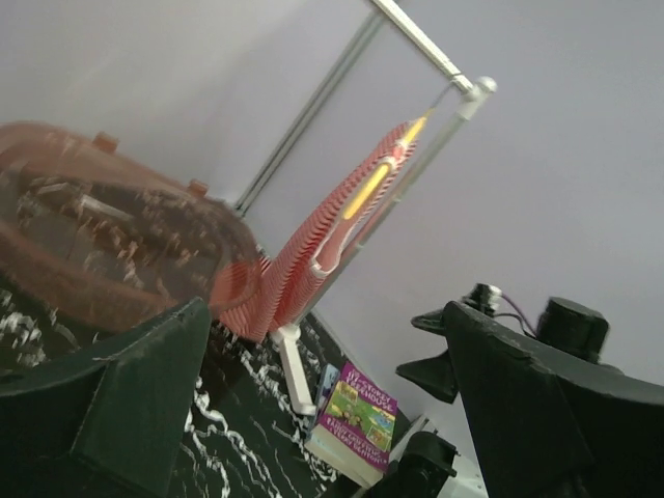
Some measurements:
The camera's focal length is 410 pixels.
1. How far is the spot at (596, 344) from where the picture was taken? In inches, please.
The depth of the spot at (596, 344) is 18.9 inches.
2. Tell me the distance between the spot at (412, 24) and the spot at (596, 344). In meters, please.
The distance separating the spot at (412, 24) and the spot at (596, 344) is roughly 0.457 meters.
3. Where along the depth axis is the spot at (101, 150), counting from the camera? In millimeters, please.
In camera coordinates, the spot at (101, 150) has a depth of 700 millimeters.
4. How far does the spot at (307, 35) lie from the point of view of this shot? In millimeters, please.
The spot at (307, 35) sits 881 millimeters from the camera.
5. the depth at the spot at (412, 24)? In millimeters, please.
The spot at (412, 24) lies at roughly 512 millimeters from the camera.
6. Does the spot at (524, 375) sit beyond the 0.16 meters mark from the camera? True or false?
False.
